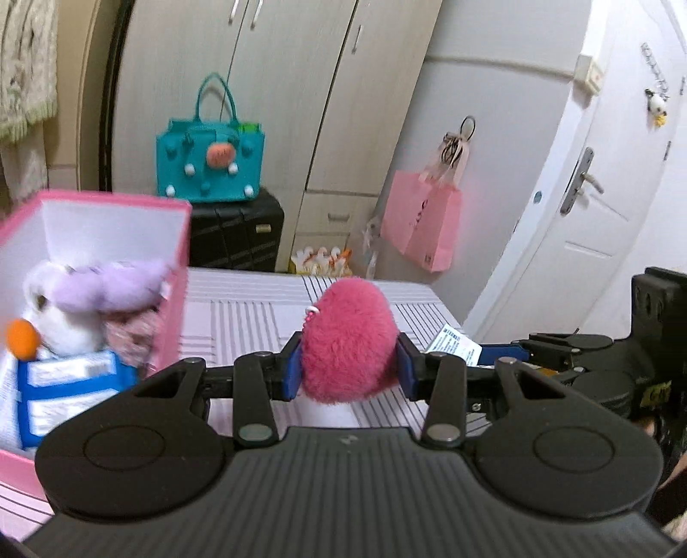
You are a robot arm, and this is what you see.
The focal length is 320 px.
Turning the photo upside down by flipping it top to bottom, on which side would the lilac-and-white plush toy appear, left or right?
left
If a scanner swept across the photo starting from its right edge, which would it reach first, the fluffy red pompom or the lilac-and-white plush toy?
the fluffy red pompom
